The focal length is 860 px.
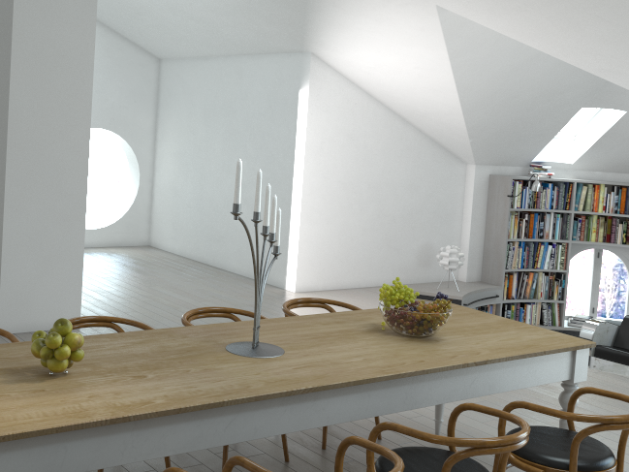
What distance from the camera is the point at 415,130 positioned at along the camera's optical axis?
405 inches

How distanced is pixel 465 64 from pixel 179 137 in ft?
14.8

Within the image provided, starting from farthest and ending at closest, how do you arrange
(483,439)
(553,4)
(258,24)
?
(258,24) > (553,4) > (483,439)

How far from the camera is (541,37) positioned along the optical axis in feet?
22.5

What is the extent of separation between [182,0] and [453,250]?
4222 mm

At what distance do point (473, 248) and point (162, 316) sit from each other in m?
4.68

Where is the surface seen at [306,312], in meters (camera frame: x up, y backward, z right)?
(-0.74, -8.50, -0.08)

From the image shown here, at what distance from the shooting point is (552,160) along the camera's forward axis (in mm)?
11236

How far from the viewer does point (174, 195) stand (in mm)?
11443

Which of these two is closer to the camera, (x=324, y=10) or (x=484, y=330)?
(x=484, y=330)

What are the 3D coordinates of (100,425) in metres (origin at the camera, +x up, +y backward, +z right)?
(-0.63, -2.84, -0.71)

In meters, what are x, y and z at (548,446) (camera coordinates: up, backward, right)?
(-0.91, -3.90, 1.01)

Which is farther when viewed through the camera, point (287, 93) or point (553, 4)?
point (287, 93)

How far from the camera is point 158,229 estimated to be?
1181 centimetres

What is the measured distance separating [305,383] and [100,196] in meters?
16.0

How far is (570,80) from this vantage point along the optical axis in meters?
9.24

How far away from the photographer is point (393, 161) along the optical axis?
1012 centimetres

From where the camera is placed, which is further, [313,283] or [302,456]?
[313,283]

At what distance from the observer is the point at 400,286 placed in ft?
14.5

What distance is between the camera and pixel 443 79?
850 cm

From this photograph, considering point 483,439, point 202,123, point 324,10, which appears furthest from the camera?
point 202,123

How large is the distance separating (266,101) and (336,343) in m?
6.07

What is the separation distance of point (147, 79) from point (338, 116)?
3426mm
